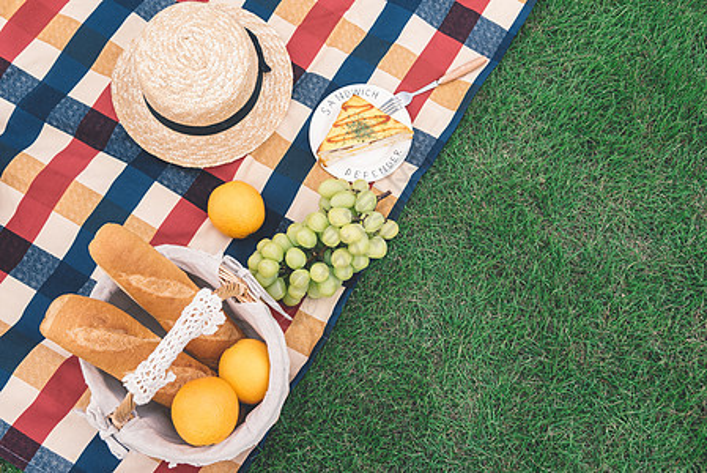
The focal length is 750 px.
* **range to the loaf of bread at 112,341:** 83 cm
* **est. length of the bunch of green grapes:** 19 cm
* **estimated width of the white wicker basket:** 26 cm
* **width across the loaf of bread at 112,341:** 7 cm
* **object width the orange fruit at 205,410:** 8 cm
